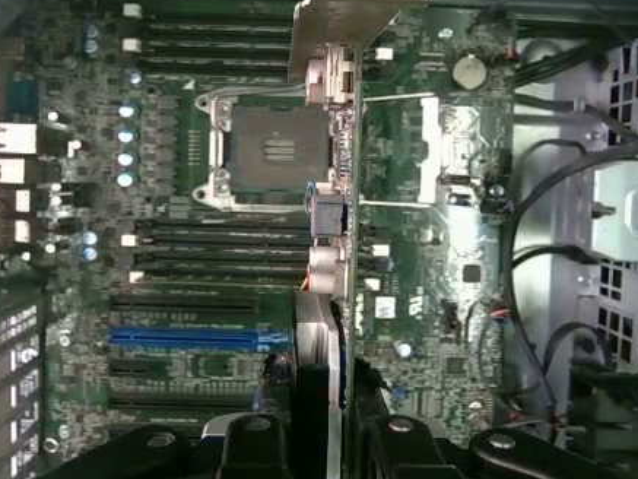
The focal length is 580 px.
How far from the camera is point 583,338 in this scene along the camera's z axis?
373 mm

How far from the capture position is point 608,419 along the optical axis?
11.67 inches

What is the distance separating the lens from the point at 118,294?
1.146 ft

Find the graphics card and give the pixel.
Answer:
(327, 215)

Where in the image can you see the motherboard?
[177,288]

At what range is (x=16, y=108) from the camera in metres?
0.327

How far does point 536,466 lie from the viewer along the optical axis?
9.6cm

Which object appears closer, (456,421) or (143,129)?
(143,129)

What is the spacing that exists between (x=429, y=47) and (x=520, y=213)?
0.370 ft

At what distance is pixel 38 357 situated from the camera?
0.345 m

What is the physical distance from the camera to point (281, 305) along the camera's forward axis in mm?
353

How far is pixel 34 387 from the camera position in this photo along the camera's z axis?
0.342m

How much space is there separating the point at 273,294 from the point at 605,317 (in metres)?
0.206

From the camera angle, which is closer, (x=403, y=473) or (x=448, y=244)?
(x=403, y=473)

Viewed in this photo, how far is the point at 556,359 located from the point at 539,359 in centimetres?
1.1

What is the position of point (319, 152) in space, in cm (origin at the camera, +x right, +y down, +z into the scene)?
(0.0, -5.3, 34.5)

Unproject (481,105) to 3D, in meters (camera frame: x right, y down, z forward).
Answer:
(0.098, -0.081, 0.349)

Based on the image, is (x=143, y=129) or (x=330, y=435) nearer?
(x=330, y=435)

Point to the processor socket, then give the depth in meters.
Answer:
(264,148), 0.344 meters

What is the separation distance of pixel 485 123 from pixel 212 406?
0.793ft
